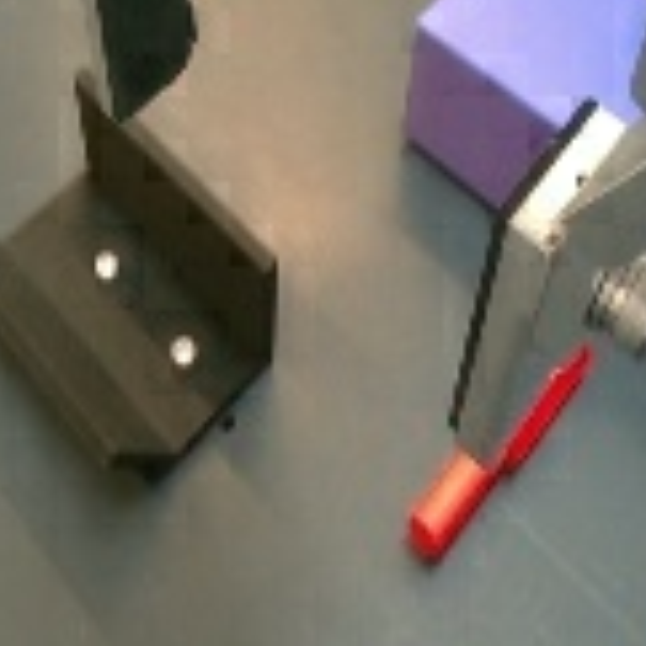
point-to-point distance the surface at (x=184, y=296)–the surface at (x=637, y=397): 196 millimetres
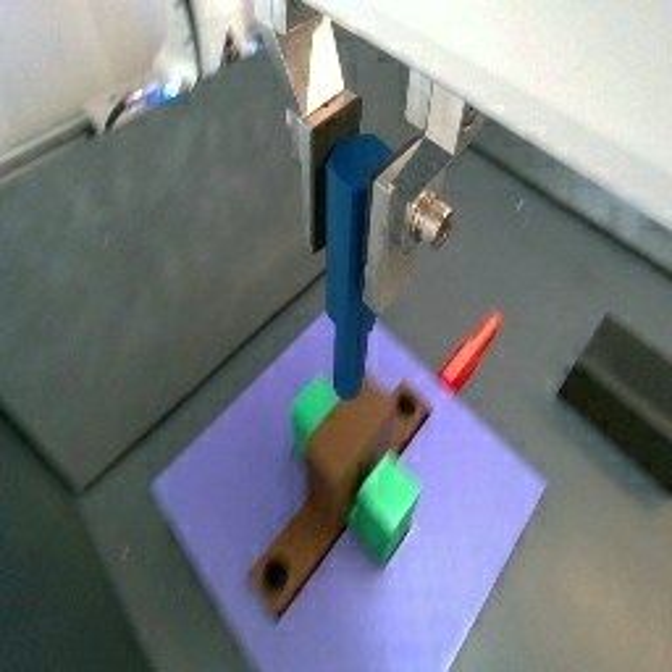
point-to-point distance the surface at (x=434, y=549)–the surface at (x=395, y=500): 65 millimetres
